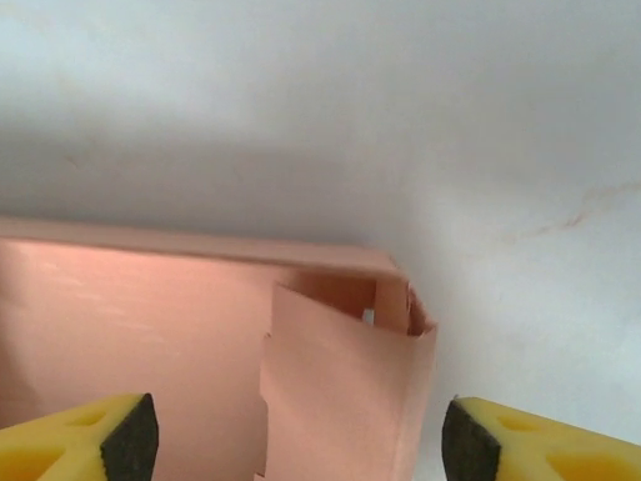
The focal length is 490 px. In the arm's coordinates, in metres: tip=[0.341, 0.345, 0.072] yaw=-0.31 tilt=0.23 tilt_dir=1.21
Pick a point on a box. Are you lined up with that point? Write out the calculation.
Box: pixel (280, 355)
Spot straight below the gripper: (298, 340)
Gap right in the picture ≈ -0.005 m
Gap up in the picture ≈ -0.010 m
Picture right, in the arm's axes = (cos(yaw), sin(yaw)) = (cos(-0.31), sin(-0.31)) = (0.952, -0.305)
Picture up, in the arm's axes = (-sin(yaw), cos(yaw)) = (0.305, 0.952)
Move = gap right × picture right + gap up × picture up = -0.005 × (0.952, -0.305) + (-0.010) × (0.305, 0.952) = (-0.008, -0.008) m
New position = tip + move = (0.341, 0.345) + (-0.008, -0.008) = (0.333, 0.337) m
Distance to move = √((-0.008)² + (-0.008)²) = 0.011 m
Lined up (within 0.02 m)? 0.011 < 0.02, so yes
